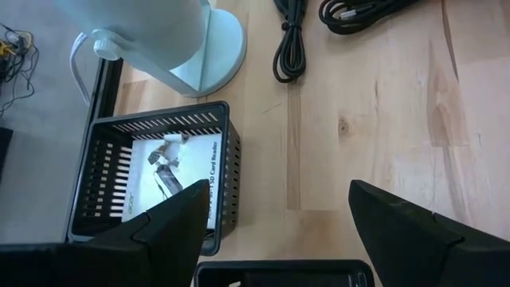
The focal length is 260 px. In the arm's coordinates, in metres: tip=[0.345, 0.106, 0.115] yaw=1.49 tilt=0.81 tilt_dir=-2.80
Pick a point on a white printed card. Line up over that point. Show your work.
White printed card: pixel (171, 172)
Spot straight below the gripper: (324, 215)
Error right in the image ≈ -0.132 m
Error up in the image ≈ 0.041 m
Image right, in the arm's axes = (cos(yaw), sin(yaw)) = (cos(1.49), sin(1.49)) = (0.081, 0.997)
Image up, in the arm's axes = (-sin(yaw), cos(yaw)) = (-0.997, 0.081)
Move = error right × image right + error up × image up = -0.132 × (0.081, 0.997) + 0.041 × (-0.997, 0.081) = (-0.052, -0.128) m
New position = tip + move = (0.345, 0.106) + (-0.052, -0.128) = (0.293, -0.022) m
Distance to move = √((-0.052)² + (-0.128)²) = 0.138 m
Already lined up (within 0.02 m)? 0.138 ≥ 0.02, so no
